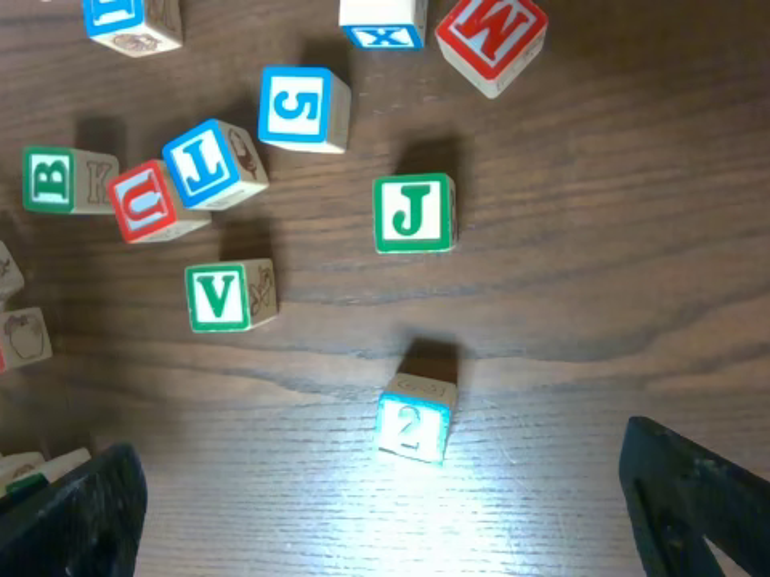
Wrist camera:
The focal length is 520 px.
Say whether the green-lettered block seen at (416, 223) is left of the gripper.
No.
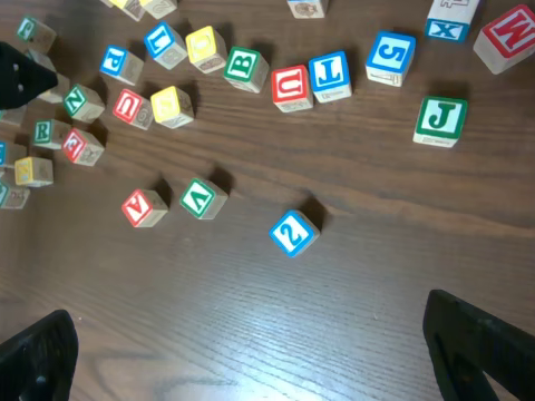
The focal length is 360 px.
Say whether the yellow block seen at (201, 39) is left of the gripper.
Yes.
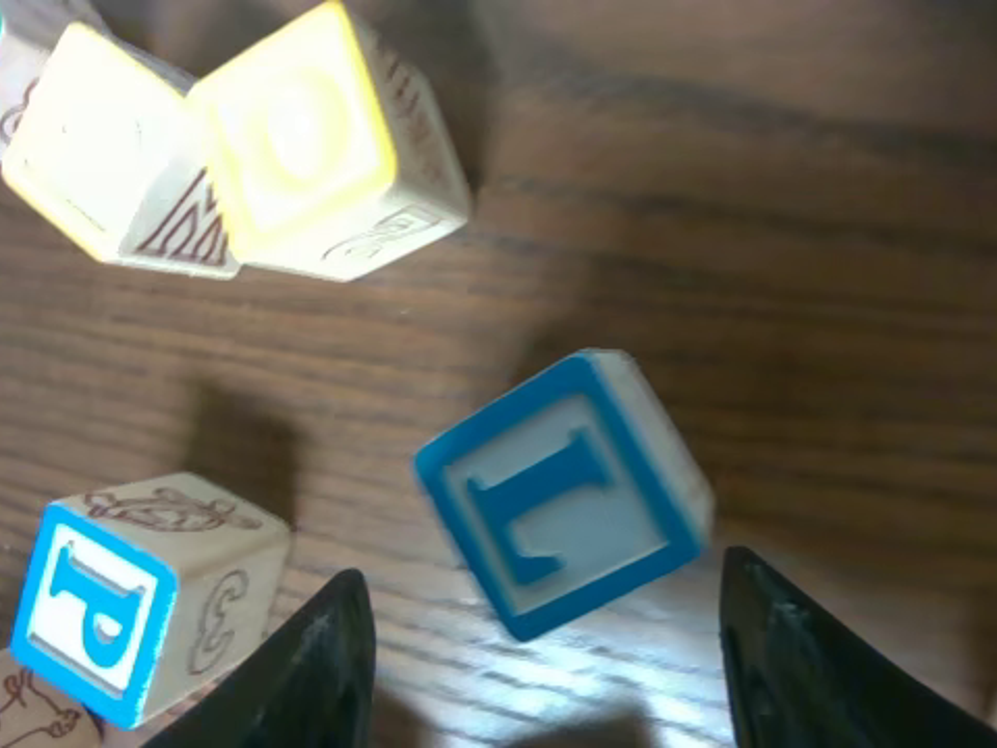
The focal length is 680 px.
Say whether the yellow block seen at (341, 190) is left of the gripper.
Yes.
